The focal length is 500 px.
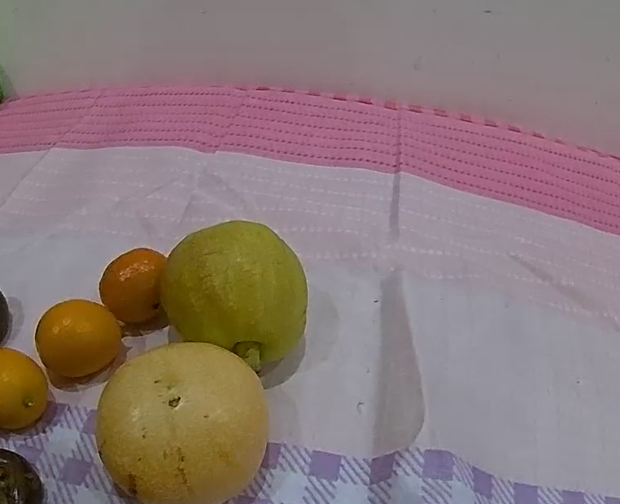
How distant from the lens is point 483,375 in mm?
235

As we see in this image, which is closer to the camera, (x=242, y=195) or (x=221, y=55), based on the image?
(x=242, y=195)

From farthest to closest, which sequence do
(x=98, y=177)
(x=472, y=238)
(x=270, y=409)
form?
1. (x=98, y=177)
2. (x=472, y=238)
3. (x=270, y=409)

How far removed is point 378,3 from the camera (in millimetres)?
443

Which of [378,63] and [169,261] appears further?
[378,63]

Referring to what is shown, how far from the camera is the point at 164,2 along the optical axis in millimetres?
458

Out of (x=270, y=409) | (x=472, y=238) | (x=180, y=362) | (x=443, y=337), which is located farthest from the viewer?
(x=472, y=238)

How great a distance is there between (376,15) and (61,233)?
0.345m

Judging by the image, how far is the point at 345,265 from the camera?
29.2 centimetres

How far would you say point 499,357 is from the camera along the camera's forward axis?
0.246 meters

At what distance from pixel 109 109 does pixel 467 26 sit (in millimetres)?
357

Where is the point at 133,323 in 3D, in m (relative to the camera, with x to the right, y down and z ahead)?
(-0.090, 0.034, 0.243)

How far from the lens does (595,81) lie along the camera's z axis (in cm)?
44.4

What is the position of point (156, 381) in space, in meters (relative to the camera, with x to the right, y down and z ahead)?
(-0.053, 0.043, 0.162)

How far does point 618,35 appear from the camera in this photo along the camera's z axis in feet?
1.345

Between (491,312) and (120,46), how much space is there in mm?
454

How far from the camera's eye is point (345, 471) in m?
0.191

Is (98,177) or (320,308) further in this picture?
(98,177)

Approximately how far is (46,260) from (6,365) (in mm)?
114

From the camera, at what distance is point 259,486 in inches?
7.17

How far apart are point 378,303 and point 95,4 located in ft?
1.448

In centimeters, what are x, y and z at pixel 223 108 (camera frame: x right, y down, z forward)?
(-8.0, -14.0, 46.3)

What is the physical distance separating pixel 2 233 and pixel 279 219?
0.635ft
